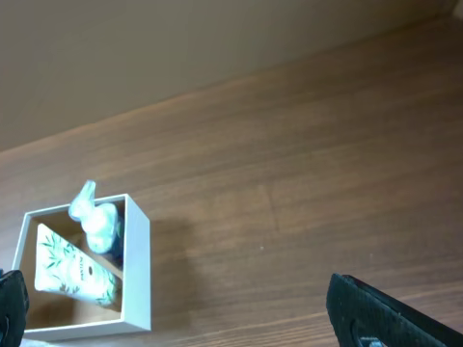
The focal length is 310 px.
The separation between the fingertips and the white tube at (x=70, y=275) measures 322 mm.
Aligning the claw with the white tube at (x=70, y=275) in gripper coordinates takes 138 mm to the left and 196 mm down.
